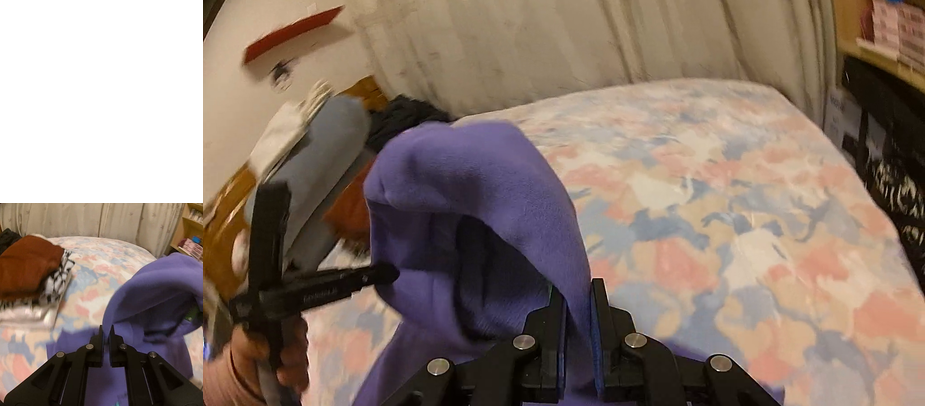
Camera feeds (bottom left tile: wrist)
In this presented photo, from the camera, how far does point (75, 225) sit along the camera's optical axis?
868 millimetres

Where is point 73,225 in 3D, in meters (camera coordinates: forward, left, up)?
(0.855, 0.358, 0.962)

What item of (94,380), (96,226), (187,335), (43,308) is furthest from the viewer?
(96,226)

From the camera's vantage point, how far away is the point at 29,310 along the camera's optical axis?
0.209 m

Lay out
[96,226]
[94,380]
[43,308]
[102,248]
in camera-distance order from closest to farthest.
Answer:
[94,380]
[43,308]
[102,248]
[96,226]

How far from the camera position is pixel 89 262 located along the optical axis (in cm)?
53.3

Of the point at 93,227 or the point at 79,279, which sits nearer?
the point at 79,279

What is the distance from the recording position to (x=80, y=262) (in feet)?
1.691

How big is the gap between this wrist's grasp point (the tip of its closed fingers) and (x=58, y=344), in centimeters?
17.5

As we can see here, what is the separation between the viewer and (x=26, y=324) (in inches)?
9.13

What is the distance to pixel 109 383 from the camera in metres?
0.184

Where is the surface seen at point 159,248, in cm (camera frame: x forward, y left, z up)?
(103.5, -81.2, 79.9)

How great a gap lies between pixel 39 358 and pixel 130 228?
4.963 ft

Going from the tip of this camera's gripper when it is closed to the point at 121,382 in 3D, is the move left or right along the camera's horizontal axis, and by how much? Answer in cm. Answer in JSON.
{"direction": "right", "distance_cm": 3.9}

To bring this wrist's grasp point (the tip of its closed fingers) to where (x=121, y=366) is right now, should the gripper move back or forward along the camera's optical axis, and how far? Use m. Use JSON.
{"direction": "back", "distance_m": 0.061}

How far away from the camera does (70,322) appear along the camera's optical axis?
0.303 meters

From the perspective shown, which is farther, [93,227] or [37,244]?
[93,227]

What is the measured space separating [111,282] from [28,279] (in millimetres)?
359

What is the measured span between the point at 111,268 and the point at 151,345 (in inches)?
17.46

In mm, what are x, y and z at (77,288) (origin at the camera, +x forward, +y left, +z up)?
(395, 102, 68)

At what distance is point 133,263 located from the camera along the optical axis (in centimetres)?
63.3

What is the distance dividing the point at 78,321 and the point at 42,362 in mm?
180

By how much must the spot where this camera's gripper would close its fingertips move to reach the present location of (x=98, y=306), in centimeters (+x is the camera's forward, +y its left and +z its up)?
(22.7, 1.7, 2.4)

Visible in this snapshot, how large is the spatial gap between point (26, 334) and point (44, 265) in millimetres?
226

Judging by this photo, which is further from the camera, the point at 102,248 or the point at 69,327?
the point at 102,248

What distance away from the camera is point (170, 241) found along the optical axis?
0.897 meters

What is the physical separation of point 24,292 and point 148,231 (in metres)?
1.458
